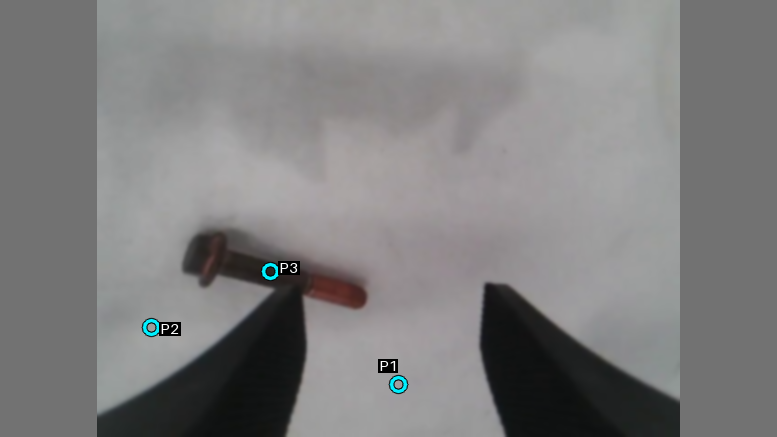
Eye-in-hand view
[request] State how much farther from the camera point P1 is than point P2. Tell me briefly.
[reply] Measured from the camera, point P1 sits behind point P2 by 2.0 in.
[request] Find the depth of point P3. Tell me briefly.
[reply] The distance between the lens and point P3 is 6.6 in.
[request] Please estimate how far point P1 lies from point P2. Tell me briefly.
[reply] Straight-line distance, point P1 to point P2: 4.6 in.
